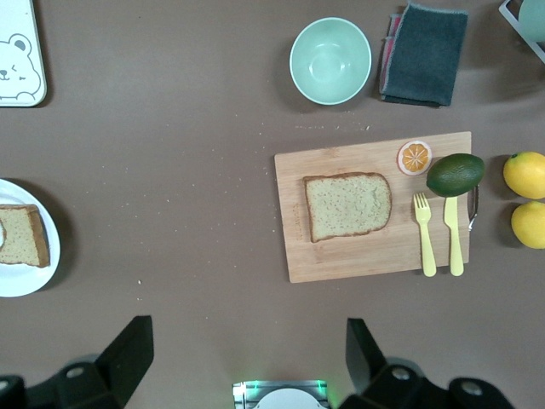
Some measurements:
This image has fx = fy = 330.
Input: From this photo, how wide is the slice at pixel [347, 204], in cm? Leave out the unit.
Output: 14.1
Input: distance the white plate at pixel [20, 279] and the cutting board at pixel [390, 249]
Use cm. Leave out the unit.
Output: 68.4
